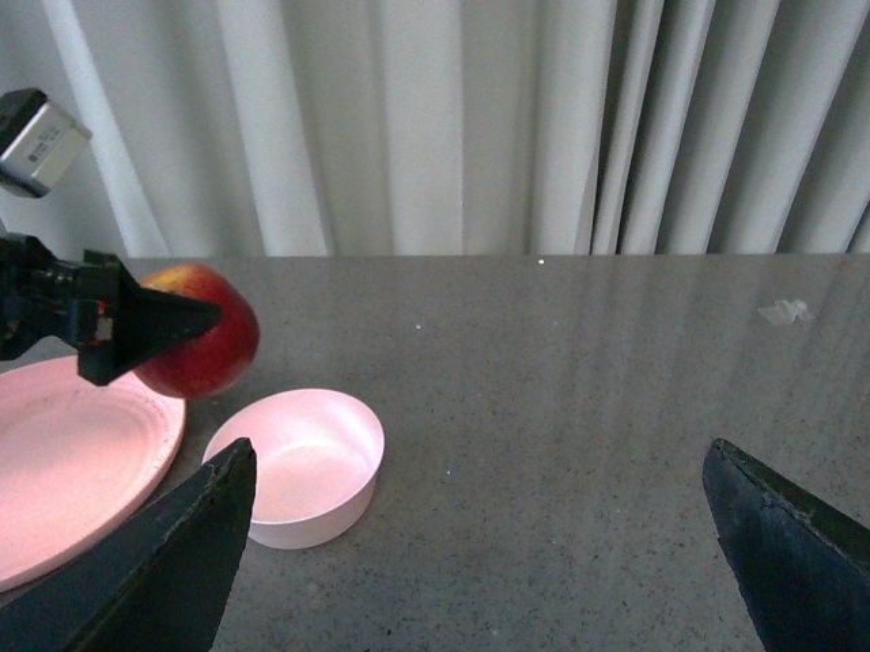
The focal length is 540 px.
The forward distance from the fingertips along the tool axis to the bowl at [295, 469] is 221 mm.
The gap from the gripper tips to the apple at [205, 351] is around 271 mm.
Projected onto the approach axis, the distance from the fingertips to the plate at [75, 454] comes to 235 mm.
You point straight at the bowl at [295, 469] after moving 113 mm left and 220 mm down.
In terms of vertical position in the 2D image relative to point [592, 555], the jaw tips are further up.
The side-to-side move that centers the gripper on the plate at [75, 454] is 287 mm left.
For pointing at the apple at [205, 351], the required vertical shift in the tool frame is down.
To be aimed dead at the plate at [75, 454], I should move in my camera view down.
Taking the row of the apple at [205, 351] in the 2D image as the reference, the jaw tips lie below it.
